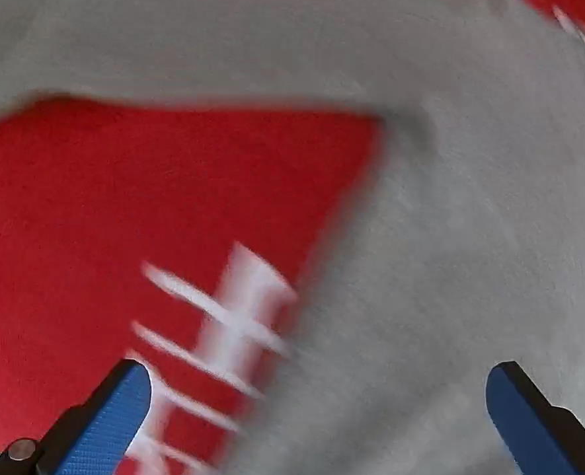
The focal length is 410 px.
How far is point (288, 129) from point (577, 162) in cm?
20.9

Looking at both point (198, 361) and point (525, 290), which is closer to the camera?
point (198, 361)

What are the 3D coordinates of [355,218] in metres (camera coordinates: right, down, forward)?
(0.029, -0.009, 0.184)

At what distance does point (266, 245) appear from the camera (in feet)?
0.580

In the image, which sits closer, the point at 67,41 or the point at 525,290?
the point at 67,41

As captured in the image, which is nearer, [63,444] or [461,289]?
[63,444]

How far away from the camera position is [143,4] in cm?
17.2

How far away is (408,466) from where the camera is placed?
18.2 cm

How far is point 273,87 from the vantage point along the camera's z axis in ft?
0.587

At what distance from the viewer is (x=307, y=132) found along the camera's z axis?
184 mm

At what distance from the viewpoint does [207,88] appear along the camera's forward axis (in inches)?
6.82

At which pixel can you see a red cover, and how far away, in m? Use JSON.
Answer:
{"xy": [82, 225], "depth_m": 0.163}

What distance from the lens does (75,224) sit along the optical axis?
163 mm

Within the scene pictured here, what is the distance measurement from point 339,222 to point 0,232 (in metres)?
0.163

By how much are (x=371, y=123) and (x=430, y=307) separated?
95mm

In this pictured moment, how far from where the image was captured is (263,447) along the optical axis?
0.173 meters

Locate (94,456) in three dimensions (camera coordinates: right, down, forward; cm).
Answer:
(-4.6, 4.9, 7.5)

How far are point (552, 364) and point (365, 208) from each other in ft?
0.533
